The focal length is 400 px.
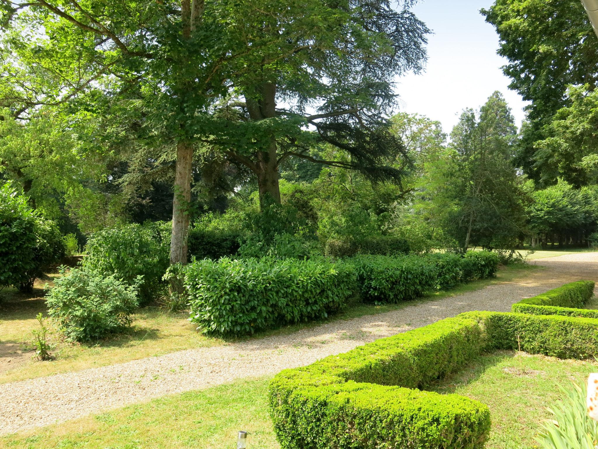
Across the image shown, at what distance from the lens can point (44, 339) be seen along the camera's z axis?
6289 millimetres

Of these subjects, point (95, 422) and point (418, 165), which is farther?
point (418, 165)

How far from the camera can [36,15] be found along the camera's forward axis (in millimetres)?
10758

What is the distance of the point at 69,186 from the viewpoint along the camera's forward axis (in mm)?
15359

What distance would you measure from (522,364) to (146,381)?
5084 millimetres

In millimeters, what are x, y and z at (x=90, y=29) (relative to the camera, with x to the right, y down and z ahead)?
(-5022, -4692, 9695)

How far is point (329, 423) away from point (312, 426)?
6.4 inches

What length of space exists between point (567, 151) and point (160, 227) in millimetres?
13022

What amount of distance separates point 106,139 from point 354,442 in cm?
974

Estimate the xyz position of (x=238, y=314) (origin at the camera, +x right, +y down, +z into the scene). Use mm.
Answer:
(-1054, 1564, 7039)

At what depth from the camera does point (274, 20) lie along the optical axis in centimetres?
980

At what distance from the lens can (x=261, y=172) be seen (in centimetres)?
1405

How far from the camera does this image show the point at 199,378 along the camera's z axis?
523 centimetres

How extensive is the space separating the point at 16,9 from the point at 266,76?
588 centimetres

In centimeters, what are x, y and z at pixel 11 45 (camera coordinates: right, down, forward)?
(-763, -475, 1068)

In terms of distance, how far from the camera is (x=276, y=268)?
7.64m

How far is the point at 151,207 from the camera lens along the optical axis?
2380cm

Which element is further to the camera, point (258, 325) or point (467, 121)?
point (467, 121)

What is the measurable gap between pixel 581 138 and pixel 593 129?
1.50 ft

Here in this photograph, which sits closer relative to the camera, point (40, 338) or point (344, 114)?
point (40, 338)

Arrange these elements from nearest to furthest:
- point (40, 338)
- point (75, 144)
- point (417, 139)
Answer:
point (40, 338) → point (75, 144) → point (417, 139)

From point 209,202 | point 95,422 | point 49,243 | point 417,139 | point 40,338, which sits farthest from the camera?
point 417,139

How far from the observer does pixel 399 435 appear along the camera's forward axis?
9.24 ft
